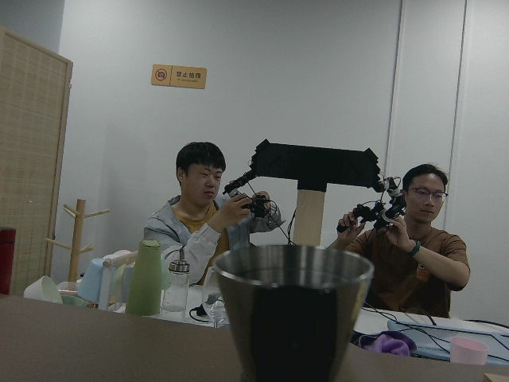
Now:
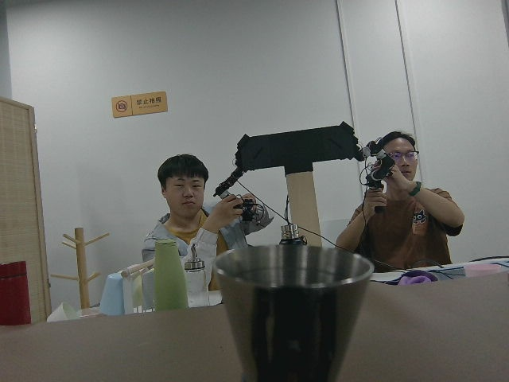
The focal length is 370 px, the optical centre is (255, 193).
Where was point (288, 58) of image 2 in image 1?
[336, 59]
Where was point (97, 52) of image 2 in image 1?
[148, 15]
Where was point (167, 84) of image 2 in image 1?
[209, 61]
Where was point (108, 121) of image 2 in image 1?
[145, 87]
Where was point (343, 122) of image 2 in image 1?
[368, 149]
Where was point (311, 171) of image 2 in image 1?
[323, 192]
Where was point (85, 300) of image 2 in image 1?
[74, 270]
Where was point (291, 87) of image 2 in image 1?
[333, 89]
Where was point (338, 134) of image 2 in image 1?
[360, 159]
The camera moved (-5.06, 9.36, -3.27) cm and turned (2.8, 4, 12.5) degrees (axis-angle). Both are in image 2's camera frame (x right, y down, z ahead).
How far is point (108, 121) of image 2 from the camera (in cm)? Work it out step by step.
Match in image 1: (145, 87)
Lens distortion: small
Without the rotation = (145, 87) rotated by (-2.8, -4, -12.5) degrees = (99, 133)
Disparity in y = 133 - 121 = 12 px
Pixels from centre = 133 - 193 = -60 px
Depth = (focal length * move down - pixels from centre * move ahead) / disparity = (370 * 9.36 - (-60) * (-3.27)) / 12 = (3463.2 - 196.2) / 12 = 3267 / 12 = 272.2 cm
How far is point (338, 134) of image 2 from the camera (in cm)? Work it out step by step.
Match in image 1: (360, 159)
Lens distortion: small
Without the rotation = (360, 159) rotated by (-2.8, -4, -12.5) degrees = (325, 159)
Disparity in y = 159 - 134 = 25 px
Pixels from centre = 159 - 193 = -34 px
Depth = (focal length * move down - pixels from centre * move ahead) / disparity = (370 * 9.36 - (-34) * (-3.27)) / 25 = (3463.2 - 111.18) / 25 = 3352.02 / 25 = 134.1 cm
